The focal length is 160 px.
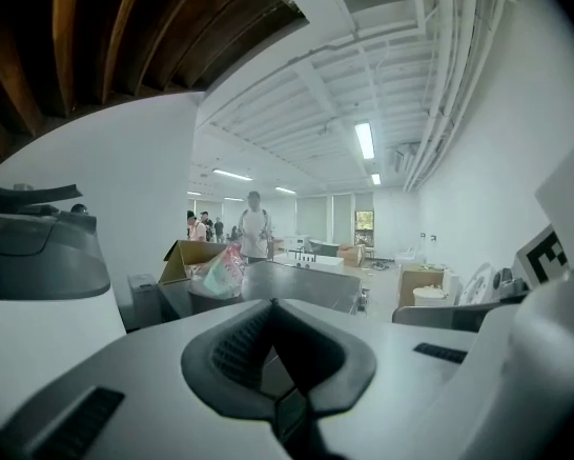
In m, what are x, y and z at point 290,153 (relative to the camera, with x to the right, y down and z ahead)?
(0.104, -1.729, 3.357)

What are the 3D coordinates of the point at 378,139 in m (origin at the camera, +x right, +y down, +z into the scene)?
(1.740, -1.644, 2.512)

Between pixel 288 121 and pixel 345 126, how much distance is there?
0.886 meters

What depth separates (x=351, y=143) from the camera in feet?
8.366

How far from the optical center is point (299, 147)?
3120mm

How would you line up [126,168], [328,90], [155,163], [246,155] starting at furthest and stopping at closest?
[246,155], [328,90], [155,163], [126,168]

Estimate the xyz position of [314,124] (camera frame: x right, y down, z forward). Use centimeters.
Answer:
(48.4, -170.4, 228.7)

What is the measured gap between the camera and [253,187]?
4.587 m

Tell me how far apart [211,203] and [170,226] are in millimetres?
3086

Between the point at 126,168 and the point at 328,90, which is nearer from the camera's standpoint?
the point at 126,168

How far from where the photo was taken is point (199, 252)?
1023 millimetres

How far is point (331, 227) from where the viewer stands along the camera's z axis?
15.937 ft

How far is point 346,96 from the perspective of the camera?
1596mm

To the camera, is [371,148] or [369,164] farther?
[369,164]

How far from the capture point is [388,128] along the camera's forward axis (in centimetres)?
217.3

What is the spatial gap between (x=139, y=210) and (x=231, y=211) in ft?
10.867

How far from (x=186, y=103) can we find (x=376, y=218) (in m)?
5.203

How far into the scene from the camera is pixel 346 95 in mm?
1575

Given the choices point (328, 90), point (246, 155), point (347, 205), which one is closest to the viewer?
point (328, 90)

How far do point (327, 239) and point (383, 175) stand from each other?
2.562 metres

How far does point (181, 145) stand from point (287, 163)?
2.963 metres

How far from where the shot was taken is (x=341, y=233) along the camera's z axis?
4942mm

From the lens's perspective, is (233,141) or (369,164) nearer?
(233,141)
